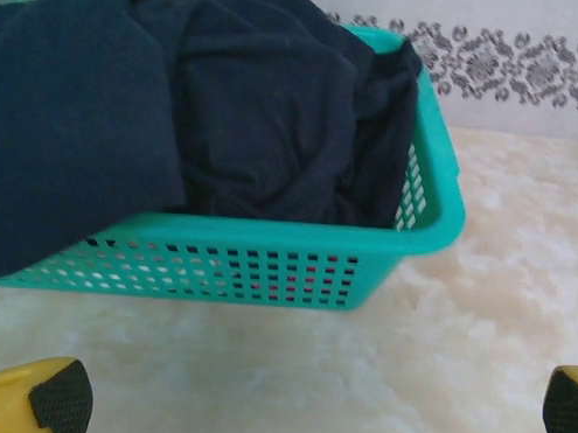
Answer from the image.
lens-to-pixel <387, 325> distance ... 30.1cm
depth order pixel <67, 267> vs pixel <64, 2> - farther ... Pixel <67, 267>
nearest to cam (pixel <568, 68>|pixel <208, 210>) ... Pixel <208, 210>
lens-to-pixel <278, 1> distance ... 31.2cm
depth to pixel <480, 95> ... 45.7cm
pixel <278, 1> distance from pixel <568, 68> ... 30.1cm
